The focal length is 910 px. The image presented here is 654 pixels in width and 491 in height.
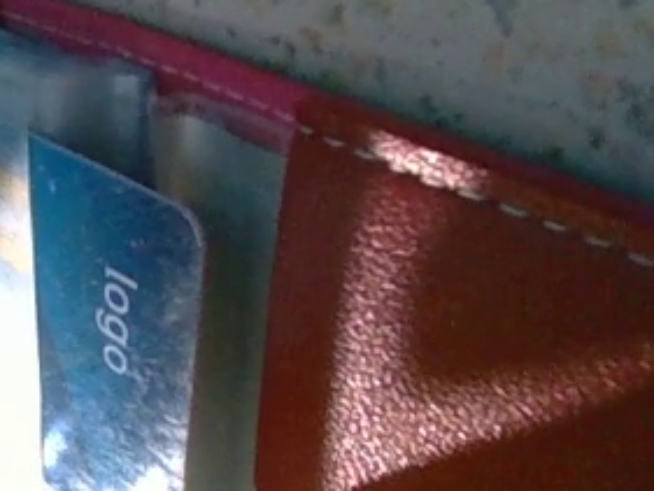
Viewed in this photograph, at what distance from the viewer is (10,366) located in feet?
0.33

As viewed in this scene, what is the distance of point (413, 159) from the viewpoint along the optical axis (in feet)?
0.23

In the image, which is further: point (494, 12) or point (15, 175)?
point (15, 175)

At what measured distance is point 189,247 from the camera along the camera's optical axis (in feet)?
0.25

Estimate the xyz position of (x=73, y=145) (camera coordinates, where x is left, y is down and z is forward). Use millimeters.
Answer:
(24, -9, 83)

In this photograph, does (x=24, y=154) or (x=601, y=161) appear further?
(x=24, y=154)

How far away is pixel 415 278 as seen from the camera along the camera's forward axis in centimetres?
7.2

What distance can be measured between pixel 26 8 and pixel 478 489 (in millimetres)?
64

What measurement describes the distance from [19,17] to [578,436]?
0.07 metres

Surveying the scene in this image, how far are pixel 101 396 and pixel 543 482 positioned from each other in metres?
0.04

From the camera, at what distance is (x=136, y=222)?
0.08 m

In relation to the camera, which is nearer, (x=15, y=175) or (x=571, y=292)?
(x=571, y=292)

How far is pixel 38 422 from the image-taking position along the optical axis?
10.2cm

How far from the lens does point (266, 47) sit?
79 millimetres

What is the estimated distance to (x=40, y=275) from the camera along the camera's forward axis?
9.1 cm

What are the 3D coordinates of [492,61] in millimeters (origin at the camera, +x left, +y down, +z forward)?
(-11, -13, 67)

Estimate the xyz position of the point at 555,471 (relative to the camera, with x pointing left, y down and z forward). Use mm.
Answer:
(-16, 17, 70)

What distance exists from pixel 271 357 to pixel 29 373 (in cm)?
3.3

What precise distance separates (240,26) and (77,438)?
0.05 metres

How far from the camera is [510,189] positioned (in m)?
0.07
